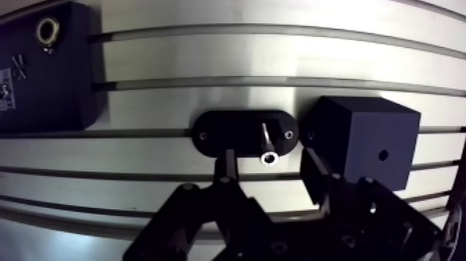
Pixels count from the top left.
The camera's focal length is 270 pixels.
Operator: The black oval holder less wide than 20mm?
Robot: No
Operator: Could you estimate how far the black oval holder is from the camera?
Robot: 247mm
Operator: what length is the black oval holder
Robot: 103mm
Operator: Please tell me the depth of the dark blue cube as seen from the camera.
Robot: 189mm
